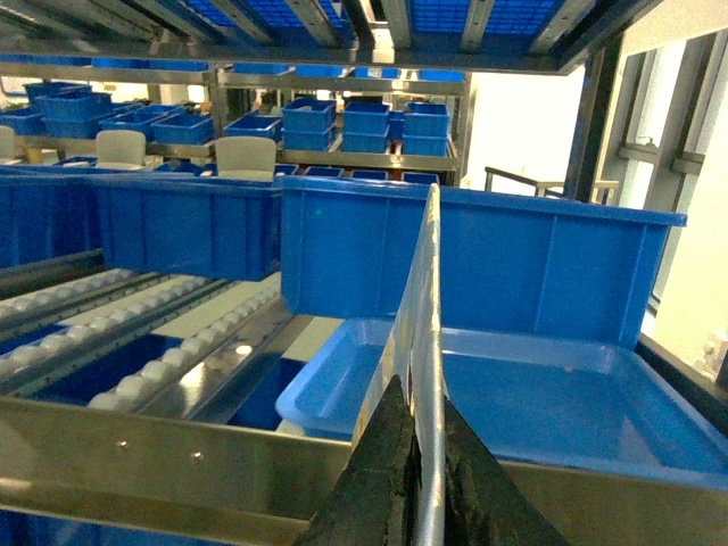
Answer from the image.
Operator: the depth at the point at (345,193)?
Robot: 50.8 centimeters
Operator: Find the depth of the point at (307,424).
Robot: 32.2 centimeters
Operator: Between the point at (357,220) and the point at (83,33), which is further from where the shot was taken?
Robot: the point at (83,33)
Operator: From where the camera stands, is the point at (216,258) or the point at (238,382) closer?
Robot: the point at (238,382)
